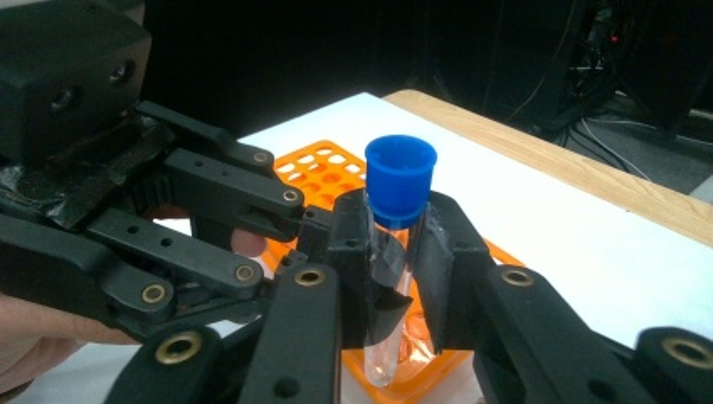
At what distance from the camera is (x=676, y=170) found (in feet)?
4.56

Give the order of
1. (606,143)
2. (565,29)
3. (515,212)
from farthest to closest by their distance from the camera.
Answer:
(606,143) → (565,29) → (515,212)

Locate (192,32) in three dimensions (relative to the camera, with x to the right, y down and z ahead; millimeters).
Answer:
(-402, -415, 895)

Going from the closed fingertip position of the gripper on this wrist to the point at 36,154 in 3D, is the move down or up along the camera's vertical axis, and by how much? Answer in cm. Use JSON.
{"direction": "up", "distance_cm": 2.0}

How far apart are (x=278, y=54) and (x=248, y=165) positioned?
109.4cm

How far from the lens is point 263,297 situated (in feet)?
0.34

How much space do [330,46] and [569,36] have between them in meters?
0.83

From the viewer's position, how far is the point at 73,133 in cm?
11.4

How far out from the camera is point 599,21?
158.2 cm

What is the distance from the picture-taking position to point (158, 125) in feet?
0.44

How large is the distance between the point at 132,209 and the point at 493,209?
31.2 cm

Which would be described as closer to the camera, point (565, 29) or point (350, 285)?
point (350, 285)

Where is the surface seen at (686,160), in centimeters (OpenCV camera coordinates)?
(130.1, -16.0, 142.7)

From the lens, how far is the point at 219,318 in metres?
0.10

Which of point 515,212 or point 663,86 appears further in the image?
point 663,86

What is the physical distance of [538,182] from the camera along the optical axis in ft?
1.25

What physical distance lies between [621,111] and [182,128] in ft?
6.99

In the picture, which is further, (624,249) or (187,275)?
(624,249)

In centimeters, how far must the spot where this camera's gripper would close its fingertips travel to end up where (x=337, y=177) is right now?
22.6

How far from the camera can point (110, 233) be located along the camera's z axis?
3.95 inches

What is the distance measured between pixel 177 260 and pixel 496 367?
0.268 ft

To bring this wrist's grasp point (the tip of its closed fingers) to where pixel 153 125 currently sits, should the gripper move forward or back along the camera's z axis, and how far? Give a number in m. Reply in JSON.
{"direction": "forward", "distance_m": 0.021}

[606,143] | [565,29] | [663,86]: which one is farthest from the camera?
[606,143]

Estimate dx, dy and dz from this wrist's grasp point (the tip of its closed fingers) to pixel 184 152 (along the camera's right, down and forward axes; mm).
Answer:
(-71, -24, 19)

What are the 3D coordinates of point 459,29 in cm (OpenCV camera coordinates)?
(40.5, -66.9, 141.7)

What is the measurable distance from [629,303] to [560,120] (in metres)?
1.52

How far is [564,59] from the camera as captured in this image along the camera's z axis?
1.32 meters
